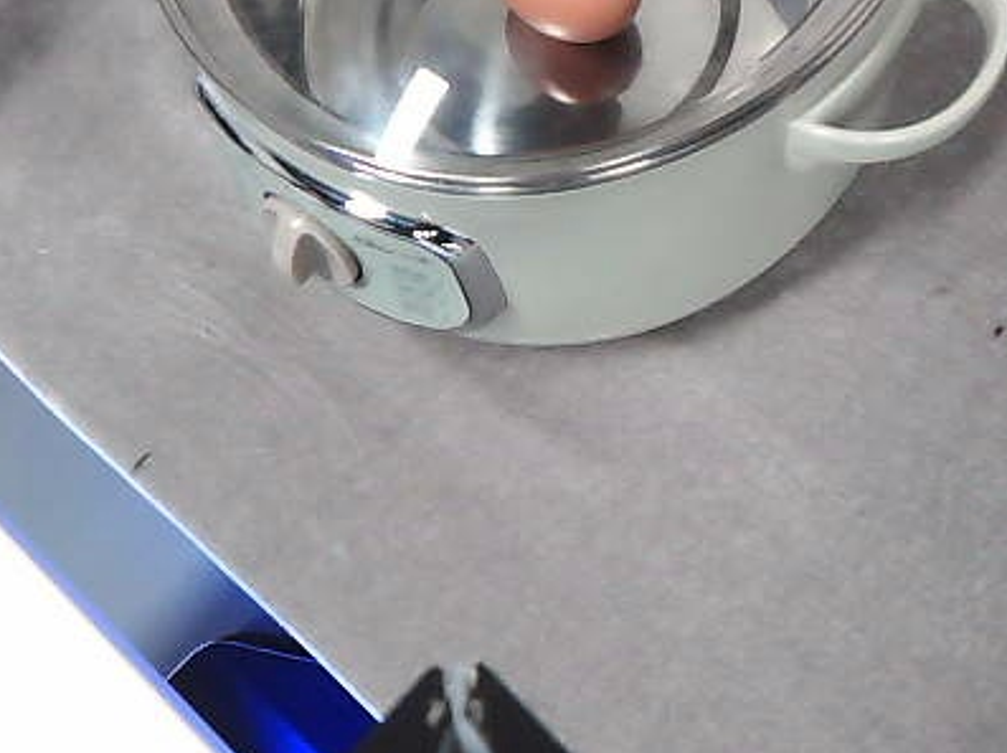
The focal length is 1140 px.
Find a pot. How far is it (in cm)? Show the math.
Position in the image: (480, 176)
Edges: (209, 107), (980, 107)
Span in the image = 980 − 209 = 771 px
Real span ≈ 22.5 cm
Distance from the camera = focal length × real span / span in the image = 1140 × 22.5 / 771 = 33.3 cm
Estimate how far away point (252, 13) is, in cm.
38.6
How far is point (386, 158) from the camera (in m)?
0.324
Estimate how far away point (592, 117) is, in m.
0.429
